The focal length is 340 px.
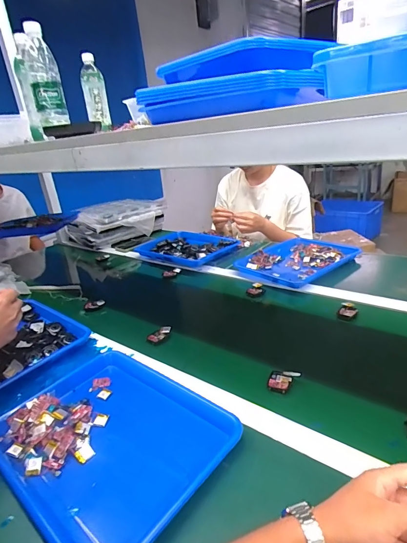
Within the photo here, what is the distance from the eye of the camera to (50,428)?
513 millimetres

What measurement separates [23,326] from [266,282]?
58.2 cm

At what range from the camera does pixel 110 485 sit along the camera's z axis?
436 millimetres

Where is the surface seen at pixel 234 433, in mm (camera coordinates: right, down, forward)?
(41, 214, 451)

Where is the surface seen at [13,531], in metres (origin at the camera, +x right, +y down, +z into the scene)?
(-0.254, 0.348, 0.458)

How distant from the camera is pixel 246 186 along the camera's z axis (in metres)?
1.325

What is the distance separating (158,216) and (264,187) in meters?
0.467

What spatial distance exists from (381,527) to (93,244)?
1.192 meters

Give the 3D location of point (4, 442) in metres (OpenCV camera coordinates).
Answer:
(-0.290, 0.249, 0.499)

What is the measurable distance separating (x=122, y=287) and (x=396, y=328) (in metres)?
1.041

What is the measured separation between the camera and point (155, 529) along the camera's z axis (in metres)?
0.359

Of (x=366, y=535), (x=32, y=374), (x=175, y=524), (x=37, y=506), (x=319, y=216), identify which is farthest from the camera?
(x=319, y=216)

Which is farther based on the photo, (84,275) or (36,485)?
(84,275)

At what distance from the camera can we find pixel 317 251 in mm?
1019

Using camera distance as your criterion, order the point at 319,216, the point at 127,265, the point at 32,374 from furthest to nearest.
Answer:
the point at 319,216
the point at 127,265
the point at 32,374

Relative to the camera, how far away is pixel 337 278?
957 millimetres

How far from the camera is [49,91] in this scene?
70.7 centimetres

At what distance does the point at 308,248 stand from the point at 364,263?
0.525ft

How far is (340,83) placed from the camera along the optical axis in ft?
1.068

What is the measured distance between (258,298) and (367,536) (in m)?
0.585

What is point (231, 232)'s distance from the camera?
1423 millimetres

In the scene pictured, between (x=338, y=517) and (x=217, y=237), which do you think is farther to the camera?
(x=217, y=237)

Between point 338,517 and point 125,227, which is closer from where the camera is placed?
point 338,517
